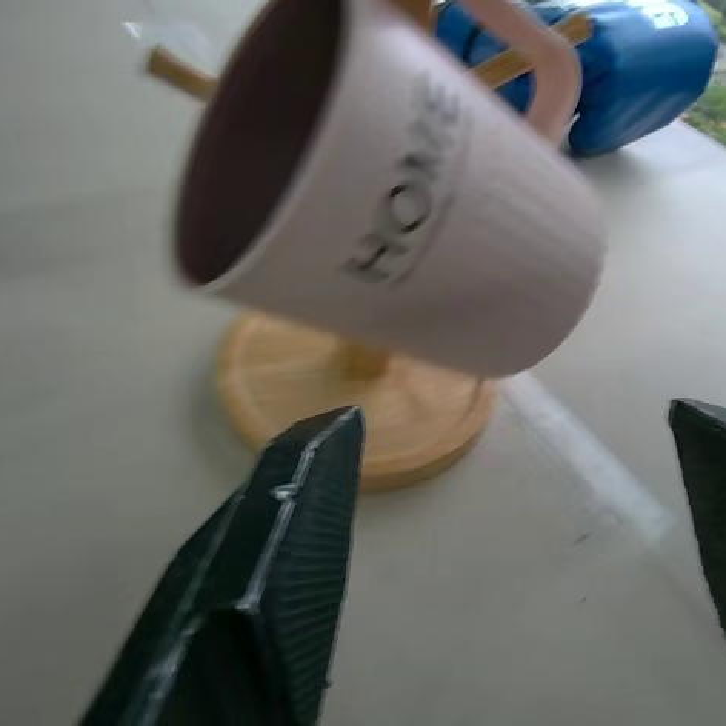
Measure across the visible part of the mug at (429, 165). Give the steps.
Actual size ~ 11.6 cm
Edges: (209, 102), (599, 214)
Size in the image = sqrt((599 - 209)**2 + (214 - 102)**2) = 406 px
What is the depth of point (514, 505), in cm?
23.6
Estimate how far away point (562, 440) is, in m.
0.260
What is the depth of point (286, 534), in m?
0.066
